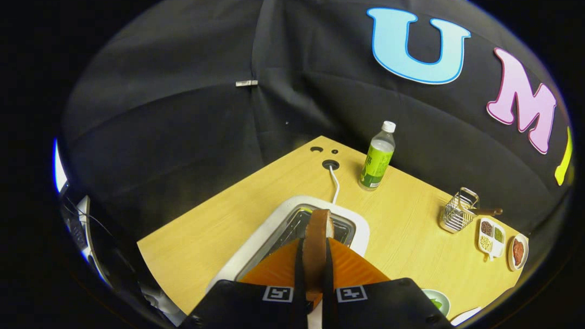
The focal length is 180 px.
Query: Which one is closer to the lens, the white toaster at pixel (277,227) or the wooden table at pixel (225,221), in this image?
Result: the white toaster
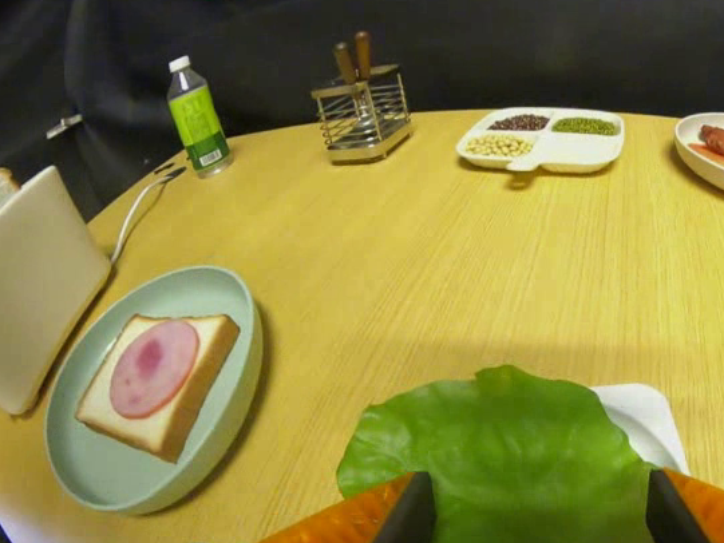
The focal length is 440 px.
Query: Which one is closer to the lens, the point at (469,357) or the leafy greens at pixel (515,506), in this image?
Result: the leafy greens at pixel (515,506)
